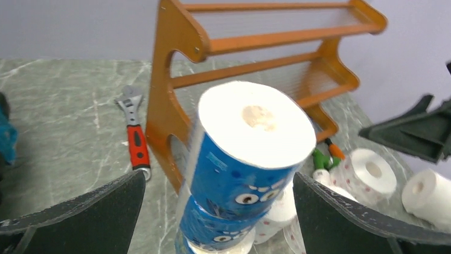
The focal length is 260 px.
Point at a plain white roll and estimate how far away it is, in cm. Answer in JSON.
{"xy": [437, 199], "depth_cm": 60.4}
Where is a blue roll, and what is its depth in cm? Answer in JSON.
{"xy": [252, 140], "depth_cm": 21.9}
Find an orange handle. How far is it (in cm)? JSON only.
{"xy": [139, 152], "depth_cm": 51.7}
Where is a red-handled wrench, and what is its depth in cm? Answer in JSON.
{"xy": [128, 102], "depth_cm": 58.5}
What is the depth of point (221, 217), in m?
0.276
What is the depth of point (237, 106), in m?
0.240
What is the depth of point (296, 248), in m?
0.501
